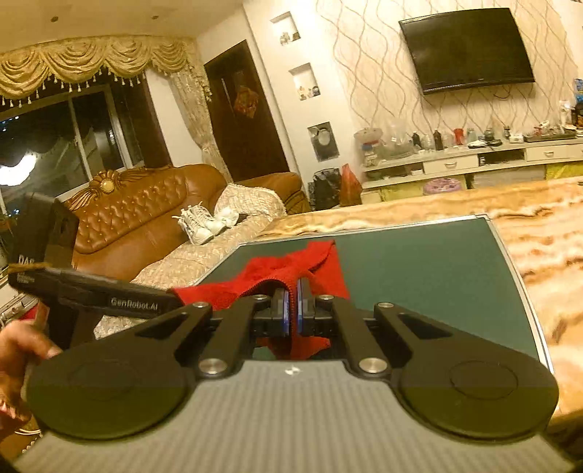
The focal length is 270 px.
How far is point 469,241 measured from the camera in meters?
0.568

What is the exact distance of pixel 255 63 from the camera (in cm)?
243.4

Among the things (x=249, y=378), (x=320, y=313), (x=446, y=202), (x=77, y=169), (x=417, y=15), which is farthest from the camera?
(x=77, y=169)

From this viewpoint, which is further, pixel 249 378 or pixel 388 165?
pixel 388 165

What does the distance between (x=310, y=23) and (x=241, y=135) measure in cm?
143.9

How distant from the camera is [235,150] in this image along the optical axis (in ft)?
9.879

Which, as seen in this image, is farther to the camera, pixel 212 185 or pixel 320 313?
pixel 212 185

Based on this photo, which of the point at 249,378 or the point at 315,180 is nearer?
the point at 249,378

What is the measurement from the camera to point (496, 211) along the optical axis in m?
0.661

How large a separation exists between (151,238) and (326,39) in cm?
219.6

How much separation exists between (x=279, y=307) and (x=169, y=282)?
3.780 ft

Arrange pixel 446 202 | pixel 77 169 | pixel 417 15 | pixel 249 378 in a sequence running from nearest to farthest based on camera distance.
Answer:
pixel 249 378, pixel 446 202, pixel 417 15, pixel 77 169

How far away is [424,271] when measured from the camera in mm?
535

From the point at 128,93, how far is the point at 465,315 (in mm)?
3297

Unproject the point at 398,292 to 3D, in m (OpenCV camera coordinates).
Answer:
(0.214, 0.143, 0.509)

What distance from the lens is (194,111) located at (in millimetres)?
2619

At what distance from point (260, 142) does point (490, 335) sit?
9.252 feet

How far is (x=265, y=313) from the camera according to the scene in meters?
0.093

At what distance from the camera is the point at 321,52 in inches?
83.75

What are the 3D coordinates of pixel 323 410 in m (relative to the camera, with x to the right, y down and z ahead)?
(0.006, 0.037, 0.043)

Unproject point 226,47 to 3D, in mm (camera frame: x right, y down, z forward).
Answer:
(-734, -1920, 2448)

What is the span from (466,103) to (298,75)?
160.7cm

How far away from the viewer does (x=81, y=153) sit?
231.4 cm
